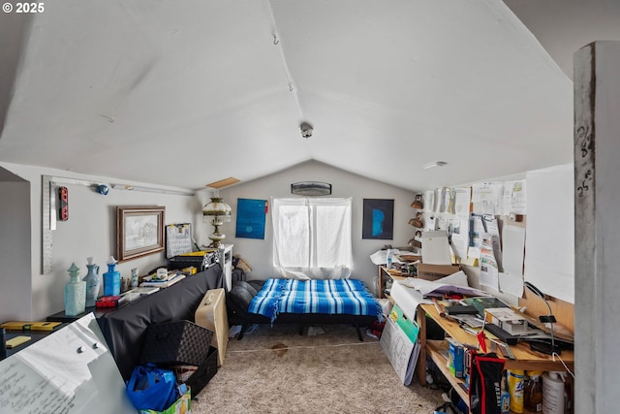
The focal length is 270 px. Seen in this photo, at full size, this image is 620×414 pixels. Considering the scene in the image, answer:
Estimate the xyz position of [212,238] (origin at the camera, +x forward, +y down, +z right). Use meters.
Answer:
(3.55, 0.42, -1.28)

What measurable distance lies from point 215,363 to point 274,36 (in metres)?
2.41

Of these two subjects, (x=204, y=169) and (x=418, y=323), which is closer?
(x=418, y=323)

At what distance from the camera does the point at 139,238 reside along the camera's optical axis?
2.43 meters

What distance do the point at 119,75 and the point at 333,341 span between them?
287cm

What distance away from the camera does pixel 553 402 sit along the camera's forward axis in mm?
1319

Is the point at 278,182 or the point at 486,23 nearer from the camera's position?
the point at 486,23

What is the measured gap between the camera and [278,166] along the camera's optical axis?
3809 millimetres

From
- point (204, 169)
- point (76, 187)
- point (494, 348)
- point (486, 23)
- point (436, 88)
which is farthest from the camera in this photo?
point (204, 169)

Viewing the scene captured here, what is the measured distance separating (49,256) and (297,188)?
2.90m

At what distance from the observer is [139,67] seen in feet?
3.33

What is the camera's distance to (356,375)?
2.32m

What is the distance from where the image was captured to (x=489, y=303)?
79.1 inches

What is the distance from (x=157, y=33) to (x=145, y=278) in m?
2.11

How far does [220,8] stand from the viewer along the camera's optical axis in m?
0.89

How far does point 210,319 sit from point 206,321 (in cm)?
4

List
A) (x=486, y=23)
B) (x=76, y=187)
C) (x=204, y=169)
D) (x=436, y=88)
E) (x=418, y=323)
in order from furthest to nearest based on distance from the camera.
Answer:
(x=204, y=169) → (x=418, y=323) → (x=76, y=187) → (x=436, y=88) → (x=486, y=23)

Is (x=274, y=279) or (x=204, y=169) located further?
(x=274, y=279)

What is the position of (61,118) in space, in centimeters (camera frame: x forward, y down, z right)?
(115, -38, -106)

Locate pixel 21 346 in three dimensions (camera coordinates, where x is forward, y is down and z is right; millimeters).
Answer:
(1288, 665, -1374)

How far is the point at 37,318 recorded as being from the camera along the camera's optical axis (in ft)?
5.13

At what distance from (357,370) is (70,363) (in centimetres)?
204

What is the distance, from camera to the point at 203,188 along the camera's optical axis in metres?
3.77
